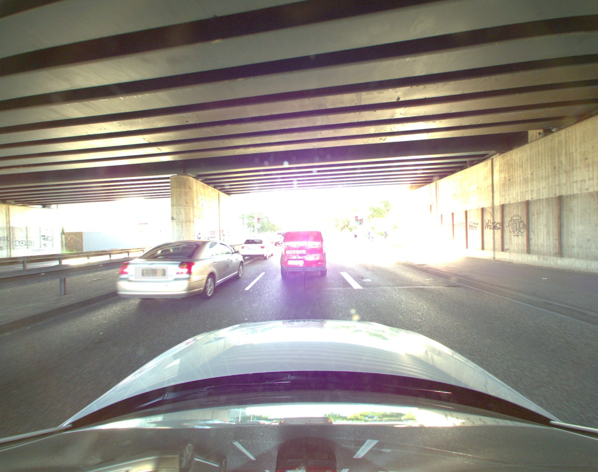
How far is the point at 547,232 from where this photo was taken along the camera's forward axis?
25.7ft

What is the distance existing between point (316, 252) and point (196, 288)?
423 centimetres

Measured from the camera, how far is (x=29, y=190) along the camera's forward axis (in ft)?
53.2

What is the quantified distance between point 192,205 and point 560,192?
15.7m

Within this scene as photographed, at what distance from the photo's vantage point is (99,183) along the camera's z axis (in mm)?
15100

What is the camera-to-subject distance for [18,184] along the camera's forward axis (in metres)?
15.1

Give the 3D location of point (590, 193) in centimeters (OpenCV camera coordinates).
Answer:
(851, -122, 662)

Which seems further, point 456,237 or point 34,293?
point 456,237

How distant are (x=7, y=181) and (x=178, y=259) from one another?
20514 millimetres

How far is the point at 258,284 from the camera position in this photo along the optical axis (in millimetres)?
7165

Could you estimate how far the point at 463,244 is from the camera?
476 inches

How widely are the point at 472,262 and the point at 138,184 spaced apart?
807 inches

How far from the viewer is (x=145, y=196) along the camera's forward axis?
66.4 feet

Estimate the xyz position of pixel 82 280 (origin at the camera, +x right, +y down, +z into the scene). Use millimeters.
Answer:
(-7159, 1465, 7260)

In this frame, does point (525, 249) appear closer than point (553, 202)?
No

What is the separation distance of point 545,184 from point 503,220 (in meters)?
2.02

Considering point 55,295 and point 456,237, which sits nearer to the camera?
point 55,295

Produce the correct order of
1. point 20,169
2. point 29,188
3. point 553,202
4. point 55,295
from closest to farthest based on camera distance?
point 55,295 < point 553,202 < point 20,169 < point 29,188

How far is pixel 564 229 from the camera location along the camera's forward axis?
24.1ft

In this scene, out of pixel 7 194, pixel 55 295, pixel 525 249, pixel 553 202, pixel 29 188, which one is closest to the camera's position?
pixel 55 295

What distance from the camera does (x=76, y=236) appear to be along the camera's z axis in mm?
26923

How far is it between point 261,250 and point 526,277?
11573mm

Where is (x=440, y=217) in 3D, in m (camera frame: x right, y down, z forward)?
(8.68, -1.08, 14.19)
